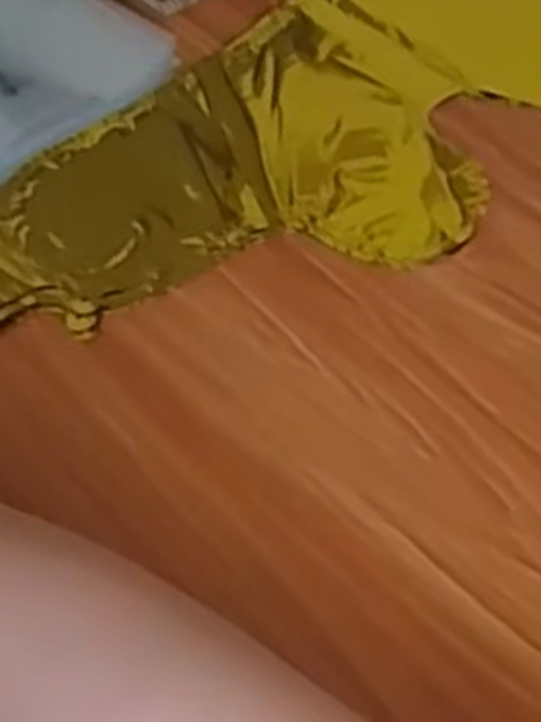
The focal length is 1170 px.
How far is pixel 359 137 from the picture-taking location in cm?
65.9

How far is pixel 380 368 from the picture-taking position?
0.556 m

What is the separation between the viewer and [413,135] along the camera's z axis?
0.657m

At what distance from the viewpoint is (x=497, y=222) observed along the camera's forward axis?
62.0 cm

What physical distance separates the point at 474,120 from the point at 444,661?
318 millimetres

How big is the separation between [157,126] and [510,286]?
0.709 ft

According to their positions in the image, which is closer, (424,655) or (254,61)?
(424,655)

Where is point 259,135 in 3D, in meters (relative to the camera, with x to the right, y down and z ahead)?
(-0.007, -0.131, 0.679)

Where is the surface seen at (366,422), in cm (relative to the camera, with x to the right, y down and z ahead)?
(4.3, 2.8, 53.8)

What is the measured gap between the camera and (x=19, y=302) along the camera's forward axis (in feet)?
1.880

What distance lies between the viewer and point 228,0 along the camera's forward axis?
721 millimetres

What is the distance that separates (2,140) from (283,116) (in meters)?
0.162

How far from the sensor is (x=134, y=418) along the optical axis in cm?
53.8

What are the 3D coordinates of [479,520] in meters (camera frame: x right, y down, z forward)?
(0.089, 0.068, 0.510)

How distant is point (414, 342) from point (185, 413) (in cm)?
11.6

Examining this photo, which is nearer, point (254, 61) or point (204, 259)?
point (204, 259)

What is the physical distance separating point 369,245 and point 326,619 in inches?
8.14

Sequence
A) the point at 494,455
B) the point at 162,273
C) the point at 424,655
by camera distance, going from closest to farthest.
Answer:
the point at 424,655 < the point at 494,455 < the point at 162,273

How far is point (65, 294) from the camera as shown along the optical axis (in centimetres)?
57.7

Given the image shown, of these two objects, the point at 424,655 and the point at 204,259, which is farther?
the point at 204,259

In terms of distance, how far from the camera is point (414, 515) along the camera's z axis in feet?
1.677

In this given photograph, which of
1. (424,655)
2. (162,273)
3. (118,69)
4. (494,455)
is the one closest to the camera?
(424,655)

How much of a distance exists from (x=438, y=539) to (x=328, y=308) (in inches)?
5.24
